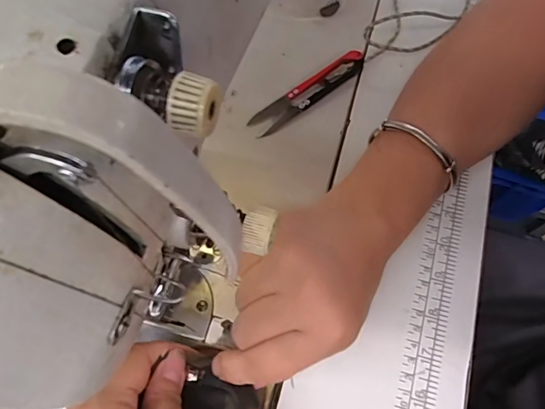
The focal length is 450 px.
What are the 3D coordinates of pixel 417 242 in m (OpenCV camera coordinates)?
(0.102, 0.026, 0.307)

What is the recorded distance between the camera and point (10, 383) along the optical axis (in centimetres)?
10.4

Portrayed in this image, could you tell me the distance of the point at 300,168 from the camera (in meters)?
0.335

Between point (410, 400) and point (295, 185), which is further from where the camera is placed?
point (295, 185)

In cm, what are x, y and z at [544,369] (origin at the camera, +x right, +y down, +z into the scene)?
(23.6, 14.4, 38.1)

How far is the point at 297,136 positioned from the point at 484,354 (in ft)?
0.965

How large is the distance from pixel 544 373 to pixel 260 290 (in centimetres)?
29.9

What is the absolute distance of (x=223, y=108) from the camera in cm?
35.1

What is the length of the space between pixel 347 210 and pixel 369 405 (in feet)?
0.398

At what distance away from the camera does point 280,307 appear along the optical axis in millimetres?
226

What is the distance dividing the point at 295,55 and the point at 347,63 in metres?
0.046

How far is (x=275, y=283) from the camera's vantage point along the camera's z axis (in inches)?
8.99

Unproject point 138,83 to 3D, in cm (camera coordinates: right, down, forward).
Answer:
(-3.1, -2.8, 10.5)

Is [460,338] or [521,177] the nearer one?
[460,338]

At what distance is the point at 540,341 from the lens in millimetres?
424

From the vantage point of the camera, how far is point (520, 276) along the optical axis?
44.1 centimetres

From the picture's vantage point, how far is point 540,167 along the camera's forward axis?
2.259 feet

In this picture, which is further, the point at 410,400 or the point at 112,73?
the point at 410,400

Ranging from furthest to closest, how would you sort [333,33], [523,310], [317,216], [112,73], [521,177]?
[521,177] > [523,310] > [333,33] > [317,216] > [112,73]

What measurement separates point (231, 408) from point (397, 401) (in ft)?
0.339

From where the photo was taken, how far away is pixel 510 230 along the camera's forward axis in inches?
39.93

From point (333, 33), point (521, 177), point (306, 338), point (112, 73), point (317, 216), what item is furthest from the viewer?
point (521, 177)

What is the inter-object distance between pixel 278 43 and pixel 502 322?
0.348 m
